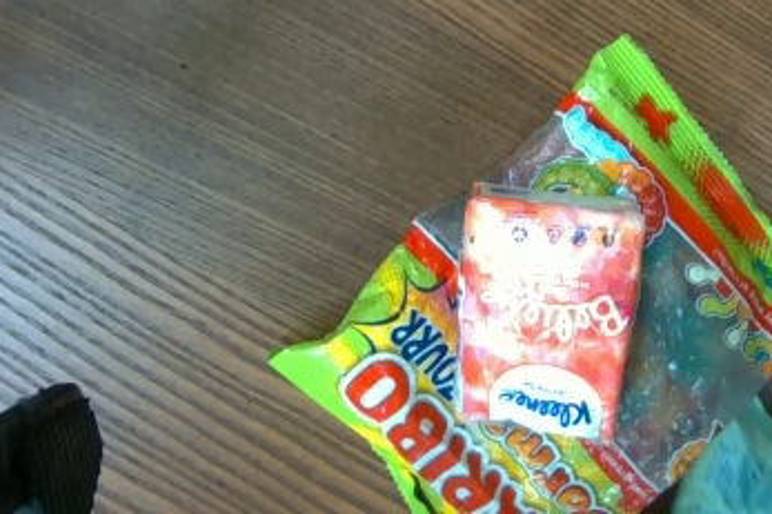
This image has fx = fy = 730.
The lateral move that lines the hand up with the Haribo bag @ x=519, y=497 is 0.021 metres right.
The fingertips would draw level with the Haribo bag @ x=519, y=497 after a forward move of 0.102 metres.
To face the Haribo bag @ x=519, y=497 head-on, the arm should shift in its camera frame down.
